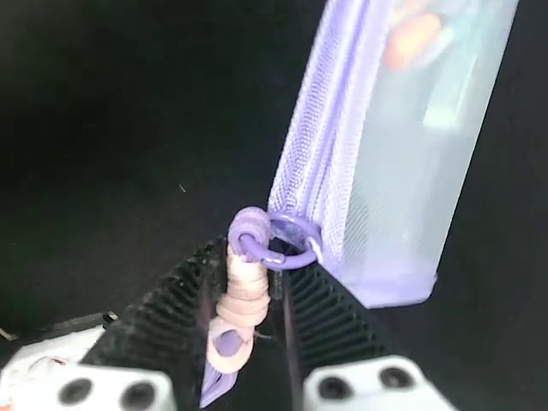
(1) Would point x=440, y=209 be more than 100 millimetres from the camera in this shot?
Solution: yes
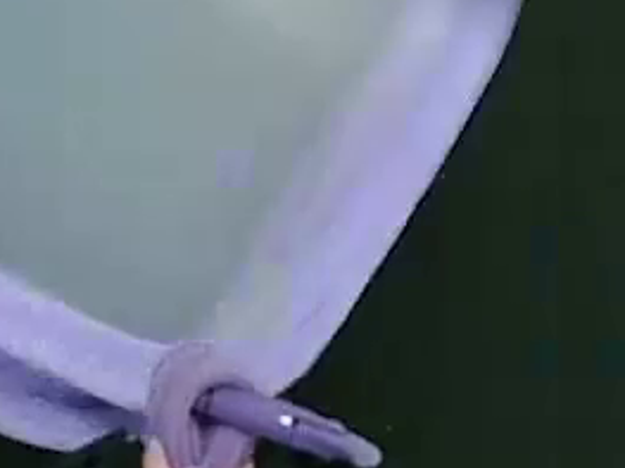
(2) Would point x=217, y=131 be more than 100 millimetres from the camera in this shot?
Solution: yes
